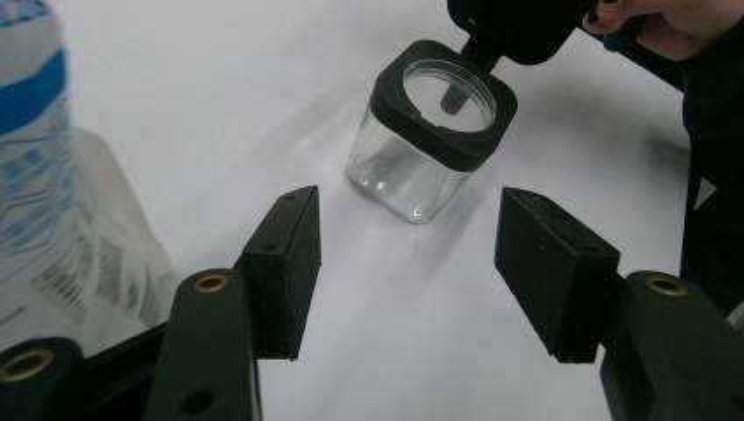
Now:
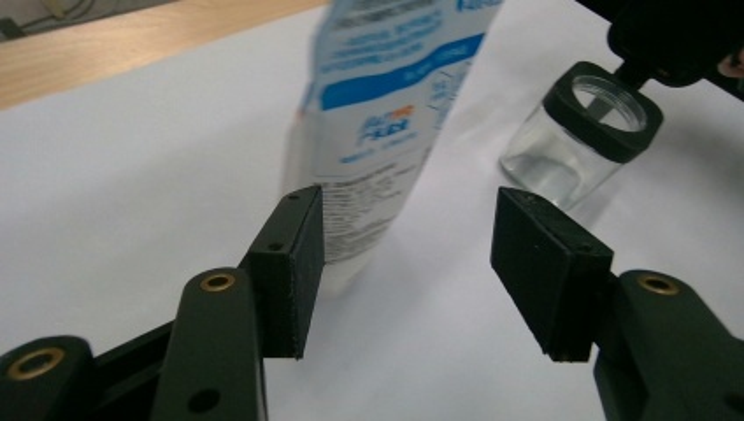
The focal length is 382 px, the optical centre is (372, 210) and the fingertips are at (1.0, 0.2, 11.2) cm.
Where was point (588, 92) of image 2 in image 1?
[436, 77]
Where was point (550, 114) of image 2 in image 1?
[380, 120]
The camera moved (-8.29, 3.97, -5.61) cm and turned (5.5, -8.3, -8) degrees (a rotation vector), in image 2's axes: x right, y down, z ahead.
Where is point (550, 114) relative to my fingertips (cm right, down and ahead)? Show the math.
In image 1: (380, 120)
Lens distortion: small
With the camera's turn undone = (380, 120) rotated by (-5.5, 8.3, 8) degrees = (445, 163)
Disparity in x = 445 - 550 = -105 px
Pixels from centre = 445 - 372 = 73 px
Depth = (focal length * move right - pixels from centre * move ahead) / disparity = (382 * (-8.29) - 73 * (-5.61)) / (-105) = (-3166.78 - (-409.53)) / (-105) = -2757.25 / (-105) = 26.3 cm
Right of the camera = (x - centre x) * depth / focal length = (550 - 372) * 26.3 / 382 = 12.3 cm
Down from the camera = (y - centre y) * depth / focal length = (114 - 210) * 26.3 / 382 = -6.6 cm
From the fingertips = (right, down, depth) - fingertips = (12.3, -6.6, 26.3) - (1.0, 0.2, 11.2) = (11.3, -6.8, 15.1) cm
Would the fingertips close on that exact spot? no
